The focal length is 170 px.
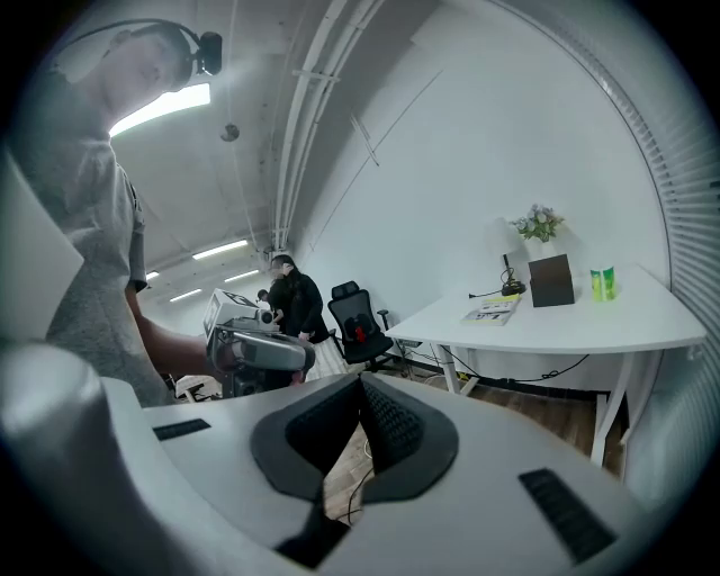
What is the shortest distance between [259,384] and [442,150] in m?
1.339

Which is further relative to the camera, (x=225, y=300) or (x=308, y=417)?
(x=225, y=300)

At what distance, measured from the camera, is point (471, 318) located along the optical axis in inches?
24.37

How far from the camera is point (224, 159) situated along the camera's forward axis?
1837mm

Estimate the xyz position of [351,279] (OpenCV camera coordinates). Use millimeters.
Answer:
(-131, -147, 2349)

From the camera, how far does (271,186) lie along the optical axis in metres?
2.635

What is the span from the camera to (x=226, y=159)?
6.107 feet

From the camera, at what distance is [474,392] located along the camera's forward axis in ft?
3.402

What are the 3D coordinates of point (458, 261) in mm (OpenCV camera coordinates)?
(644, -189, 1027)

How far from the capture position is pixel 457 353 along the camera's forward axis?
1.227 m

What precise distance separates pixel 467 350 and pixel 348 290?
1.402 meters

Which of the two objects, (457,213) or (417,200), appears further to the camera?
(417,200)

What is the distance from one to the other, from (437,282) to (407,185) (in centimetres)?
77.5

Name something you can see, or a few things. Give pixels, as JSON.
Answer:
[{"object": "container", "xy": [551, 280]}]

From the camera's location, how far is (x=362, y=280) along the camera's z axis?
82.80 inches

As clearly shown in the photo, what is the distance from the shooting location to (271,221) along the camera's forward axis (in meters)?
3.476

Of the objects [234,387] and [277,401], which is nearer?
[277,401]

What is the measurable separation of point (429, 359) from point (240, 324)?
67.43 inches
